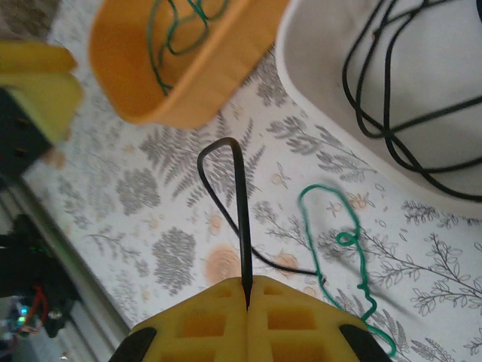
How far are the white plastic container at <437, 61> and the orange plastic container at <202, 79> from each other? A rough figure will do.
The distance is about 6 inches.
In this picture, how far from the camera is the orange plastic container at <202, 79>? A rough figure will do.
Looks like 9 inches.
